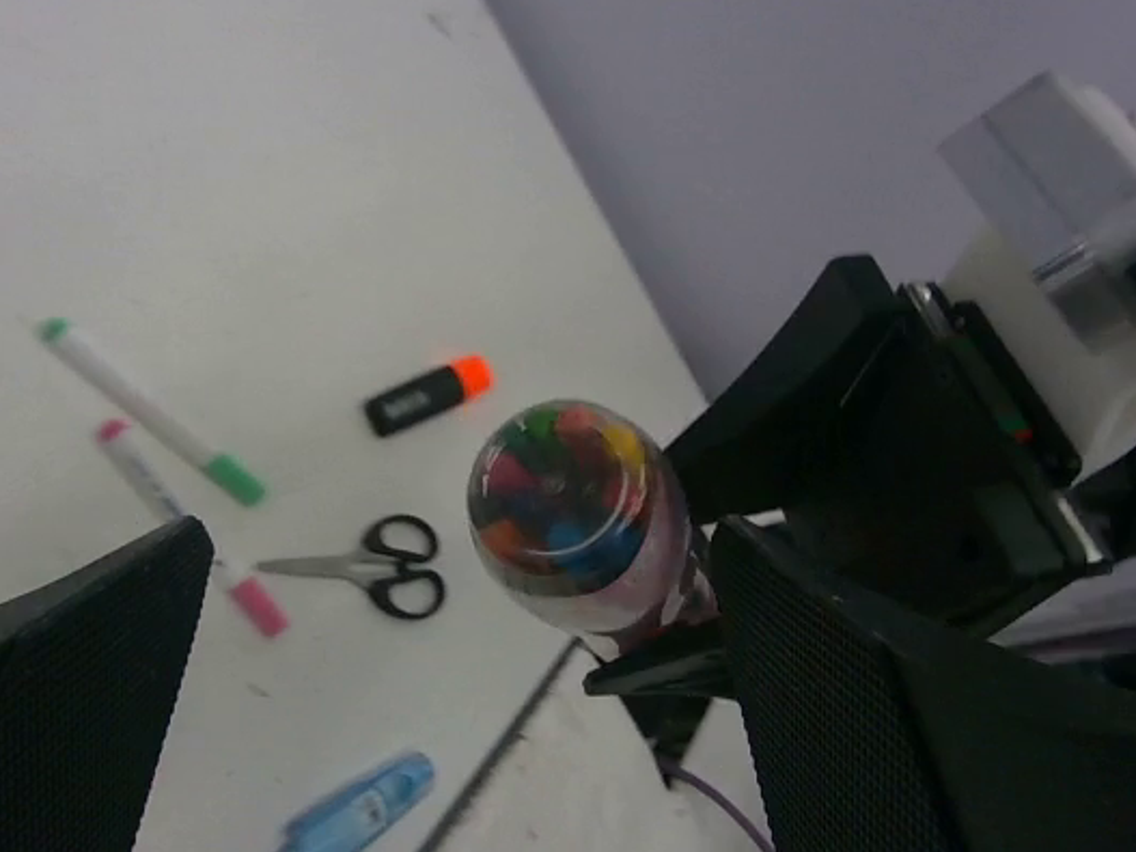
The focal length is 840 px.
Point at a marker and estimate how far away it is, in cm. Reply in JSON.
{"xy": [57, 333], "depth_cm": 36.6}
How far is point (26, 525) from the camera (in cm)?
33.4
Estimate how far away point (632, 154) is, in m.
0.809
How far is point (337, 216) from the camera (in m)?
0.532
